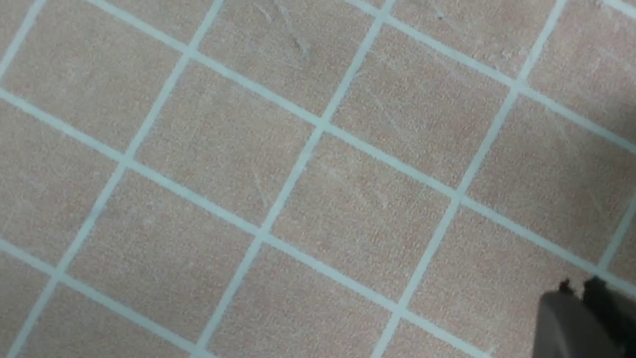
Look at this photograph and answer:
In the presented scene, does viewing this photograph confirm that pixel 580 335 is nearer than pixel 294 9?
Yes

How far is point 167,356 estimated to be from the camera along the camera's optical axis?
0.20 m

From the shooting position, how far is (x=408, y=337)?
0.20 meters

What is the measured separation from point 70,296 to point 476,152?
136mm

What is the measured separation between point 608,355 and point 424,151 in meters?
0.13

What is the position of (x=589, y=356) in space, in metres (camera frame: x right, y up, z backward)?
(0.037, -0.024, -0.089)

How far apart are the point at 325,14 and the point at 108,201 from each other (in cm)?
9.2

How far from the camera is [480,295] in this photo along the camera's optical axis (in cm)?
20.5

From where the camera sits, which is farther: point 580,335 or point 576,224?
point 576,224

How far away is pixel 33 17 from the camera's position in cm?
21.5

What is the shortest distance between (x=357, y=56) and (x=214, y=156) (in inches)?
2.23

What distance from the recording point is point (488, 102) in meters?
0.21

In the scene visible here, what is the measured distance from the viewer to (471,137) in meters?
0.21

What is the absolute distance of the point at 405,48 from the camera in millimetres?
215

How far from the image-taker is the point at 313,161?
210mm

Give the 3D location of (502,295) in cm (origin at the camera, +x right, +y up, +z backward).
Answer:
(5.7, -3.6, -20.6)

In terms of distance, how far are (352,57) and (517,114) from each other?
0.06 metres

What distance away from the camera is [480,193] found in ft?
0.69

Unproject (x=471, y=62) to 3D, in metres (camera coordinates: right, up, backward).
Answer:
(0.050, 0.038, -0.214)

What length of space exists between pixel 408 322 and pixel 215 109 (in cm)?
9.1

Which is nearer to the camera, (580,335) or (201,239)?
(580,335)
